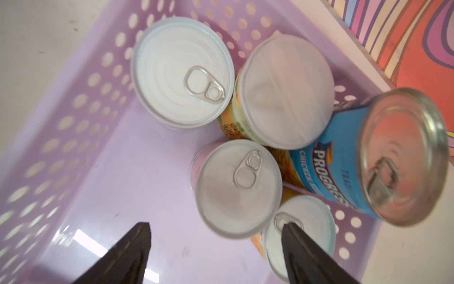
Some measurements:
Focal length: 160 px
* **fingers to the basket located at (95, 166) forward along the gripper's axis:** 0.065 meters.
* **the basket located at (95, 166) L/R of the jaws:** Left.
